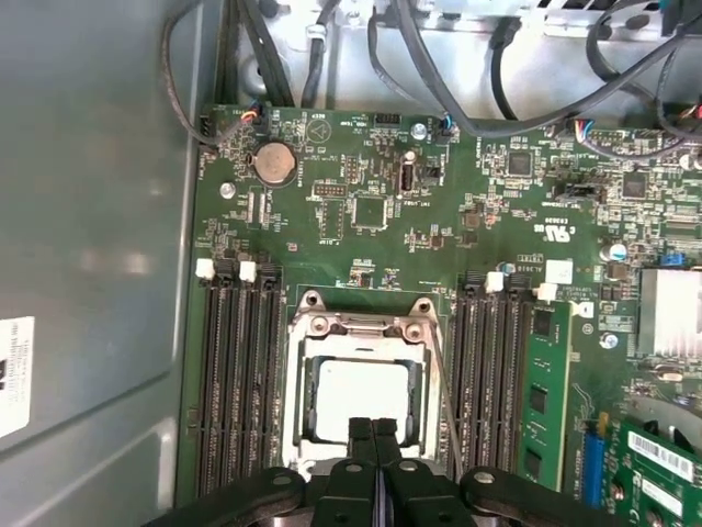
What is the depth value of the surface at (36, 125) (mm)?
115 mm
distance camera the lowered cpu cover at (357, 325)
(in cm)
21.1 cm
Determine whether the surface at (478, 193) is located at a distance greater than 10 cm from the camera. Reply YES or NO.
YES
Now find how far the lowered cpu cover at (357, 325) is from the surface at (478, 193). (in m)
0.089 m
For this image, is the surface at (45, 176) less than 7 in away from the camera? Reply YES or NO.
YES
